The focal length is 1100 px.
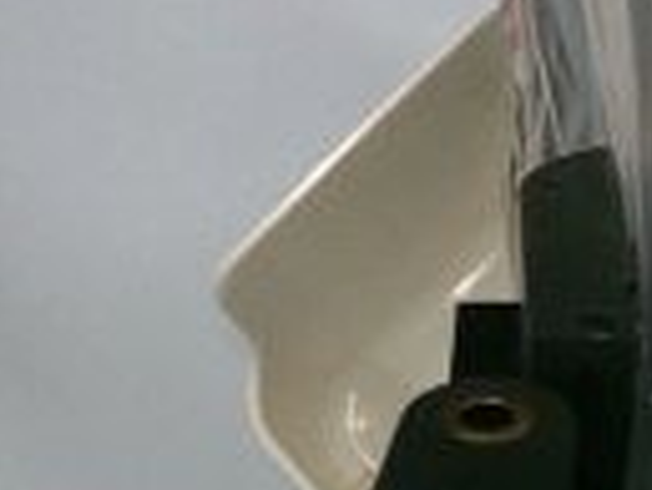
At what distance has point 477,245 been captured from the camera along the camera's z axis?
1.135ft

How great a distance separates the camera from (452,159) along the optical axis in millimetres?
309

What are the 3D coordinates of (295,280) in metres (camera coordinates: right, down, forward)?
(-0.007, 0.009, 0.296)

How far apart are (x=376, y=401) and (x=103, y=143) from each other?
0.148m

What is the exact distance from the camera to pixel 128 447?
36.9 centimetres

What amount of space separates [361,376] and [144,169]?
0.120 meters

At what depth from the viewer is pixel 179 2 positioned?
43.2 cm

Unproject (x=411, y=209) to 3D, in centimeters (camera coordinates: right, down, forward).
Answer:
(2.5, -1.0, 31.2)

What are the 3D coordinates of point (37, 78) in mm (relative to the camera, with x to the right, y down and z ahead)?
(-106, -64, 438)

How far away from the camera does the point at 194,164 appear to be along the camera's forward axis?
402mm

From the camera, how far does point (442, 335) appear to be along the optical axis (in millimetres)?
343

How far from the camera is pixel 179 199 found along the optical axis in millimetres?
399

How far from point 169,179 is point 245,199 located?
0.031m

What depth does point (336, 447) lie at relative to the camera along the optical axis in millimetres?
332

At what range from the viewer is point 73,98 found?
430 mm
